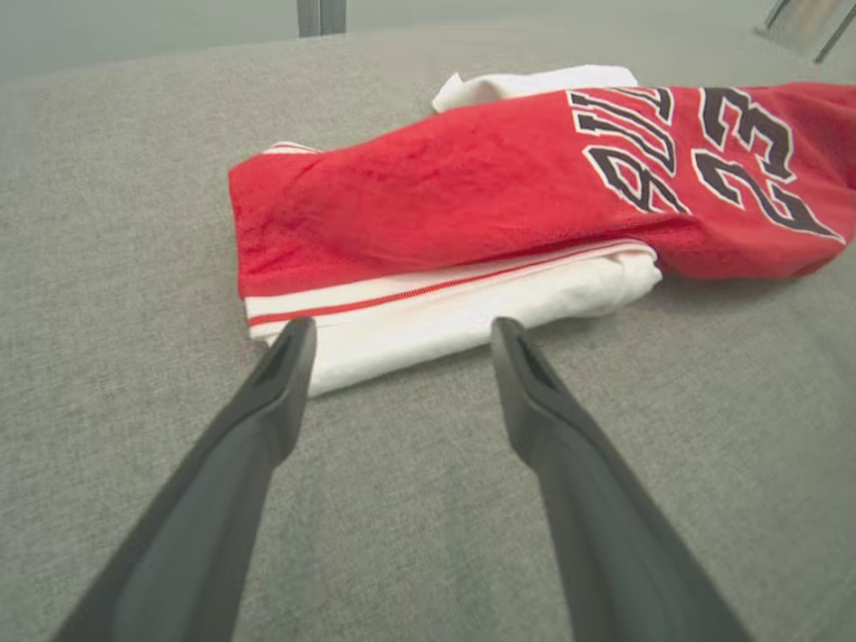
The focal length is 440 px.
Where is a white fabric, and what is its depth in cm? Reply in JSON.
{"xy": [493, 88], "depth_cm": 22.0}
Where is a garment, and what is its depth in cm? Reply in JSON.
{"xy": [718, 174], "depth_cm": 21.5}
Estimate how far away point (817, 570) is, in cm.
15.6
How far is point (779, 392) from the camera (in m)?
0.188
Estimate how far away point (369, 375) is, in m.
0.161
